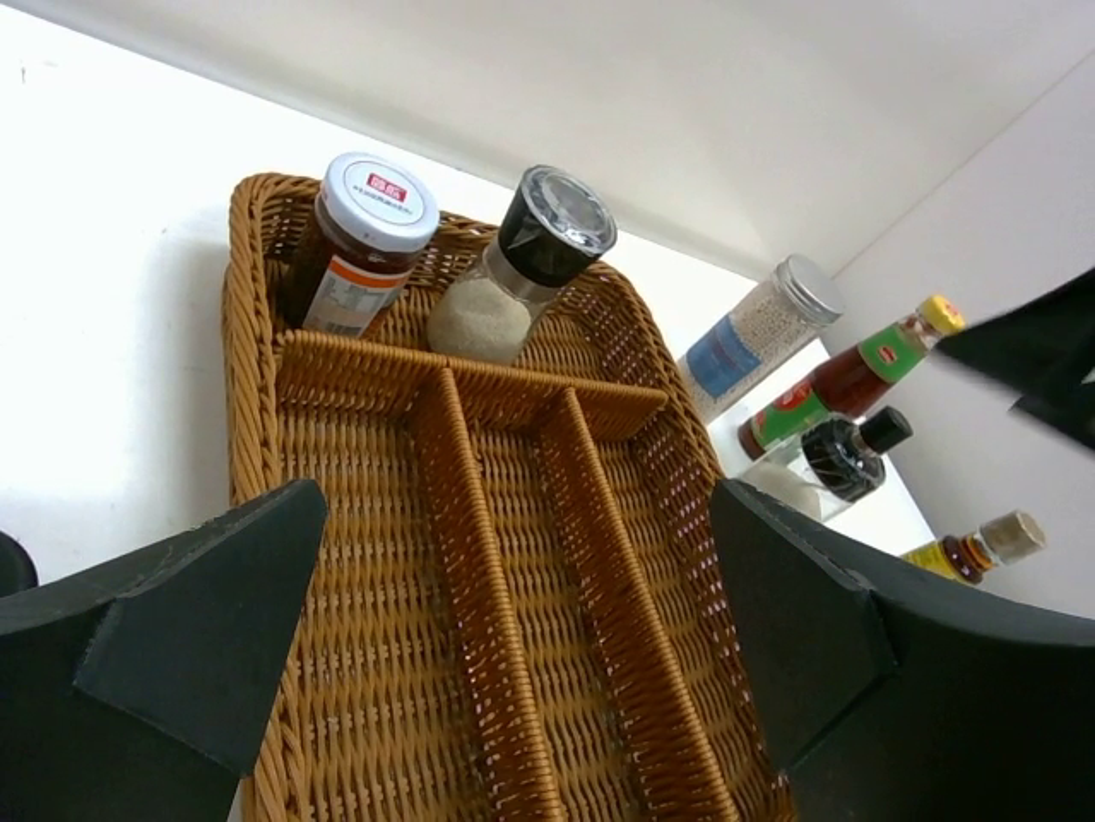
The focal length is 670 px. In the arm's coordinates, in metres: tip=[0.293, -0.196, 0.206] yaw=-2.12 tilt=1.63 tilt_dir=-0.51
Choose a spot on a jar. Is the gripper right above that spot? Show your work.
Jar: at (373, 221)
Going straight down, the gripper lands at: (275, 737)
Gap right in the picture: about -0.036 m (as if seen from straight overhead; perspective puts the point's pixel right of the landing spot)
Gap up in the picture: about 0.207 m
Picture right, in the arm's axes = (cos(yaw), sin(yaw)) = (cos(-2.12), sin(-2.12)) = (-0.522, -0.853)
Picture up, in the arm's axes = (-sin(yaw), cos(yaw)) = (0.853, -0.522)
Move = gap right * picture right + gap up * picture up = -0.036 * (-0.522, -0.853) + 0.207 * (0.853, -0.522) = (0.195, -0.077) m
New position = tip + move = (0.293, -0.196) + (0.195, -0.077) = (0.488, -0.273) m
Distance to move = sqrt(0.195^2 + (-0.077)^2) = 0.210 m
Lined up (within 0.02 m)? 0.210 >= 0.02, so no
